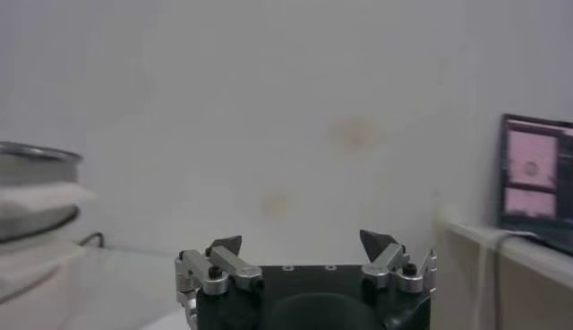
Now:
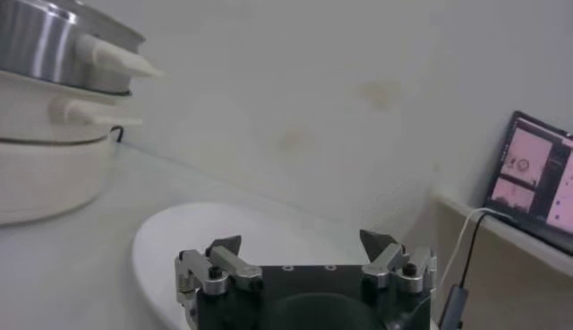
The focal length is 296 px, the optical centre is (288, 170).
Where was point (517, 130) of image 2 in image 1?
[511, 133]
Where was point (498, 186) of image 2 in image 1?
[509, 198]
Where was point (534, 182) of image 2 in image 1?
[548, 183]
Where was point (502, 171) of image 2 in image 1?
[509, 180]
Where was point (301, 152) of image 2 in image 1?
[288, 212]
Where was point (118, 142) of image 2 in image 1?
[100, 247]
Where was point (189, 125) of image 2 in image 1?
[167, 211]
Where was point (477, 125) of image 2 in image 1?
[466, 138]
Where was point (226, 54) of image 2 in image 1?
[189, 133]
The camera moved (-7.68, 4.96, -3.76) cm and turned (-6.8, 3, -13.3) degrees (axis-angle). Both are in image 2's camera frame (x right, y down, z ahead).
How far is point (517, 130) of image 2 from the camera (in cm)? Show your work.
Match in image 1: (511, 133)
Lens distortion: small
Without the rotation = (511, 133) rotated by (6.8, -3, 13.3) degrees = (496, 149)
Shift in x = 496 - 517 = -21 px
Pixels from centre = 496 - 288 = 208 px
Depth = (focal length × move right - pixels from centre × move ahead) / shift = (296 × (-7.68) - 208 × (-3.76)) / (-21) = (-2273.28 - (-782.08)) / (-21) = -1491.2 / (-21) = 71.0 cm
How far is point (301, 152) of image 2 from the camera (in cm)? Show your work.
Match in image 1: (288, 212)
Lens distortion: small
Without the rotation = (288, 212) rotated by (6.8, -3, 13.3) degrees = (267, 174)
Shift in x = 267 - 301 = -34 px
Pixels from centre = 267 - 288 = -21 px
Depth = (focal length × move right - pixels from centre × move ahead) / shift = (296 × (-7.68) - (-21) × (-3.76)) / (-34) = (-2273.28 - 78.96) / (-34) = -2352.24 / (-34) = 69.2 cm
